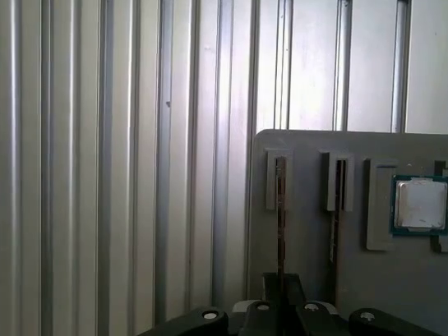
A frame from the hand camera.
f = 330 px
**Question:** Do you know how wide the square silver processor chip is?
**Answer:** 3.3 cm

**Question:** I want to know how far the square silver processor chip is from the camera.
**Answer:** 19.7 cm

